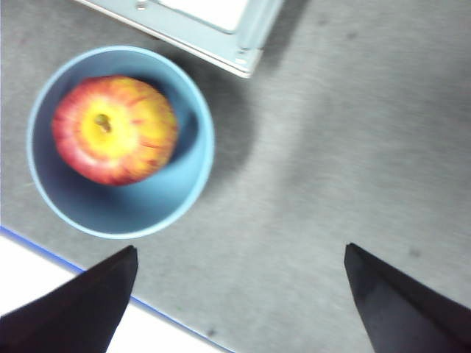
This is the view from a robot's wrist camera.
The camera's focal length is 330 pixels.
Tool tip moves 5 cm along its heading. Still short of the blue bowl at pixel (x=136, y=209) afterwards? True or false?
True
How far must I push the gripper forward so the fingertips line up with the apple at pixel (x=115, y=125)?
Approximately 9.3 cm
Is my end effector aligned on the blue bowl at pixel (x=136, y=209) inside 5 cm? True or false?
False
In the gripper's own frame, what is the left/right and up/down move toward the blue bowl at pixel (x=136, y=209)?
7.3 cm to the left, then 3.4 cm down
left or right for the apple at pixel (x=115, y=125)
Left
